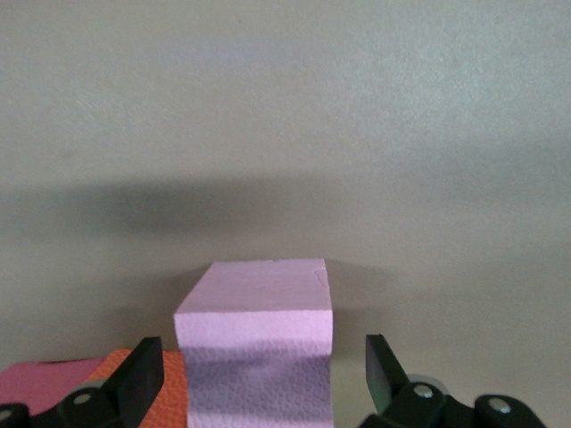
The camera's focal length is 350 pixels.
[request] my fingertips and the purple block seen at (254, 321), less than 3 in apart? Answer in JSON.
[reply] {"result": true}
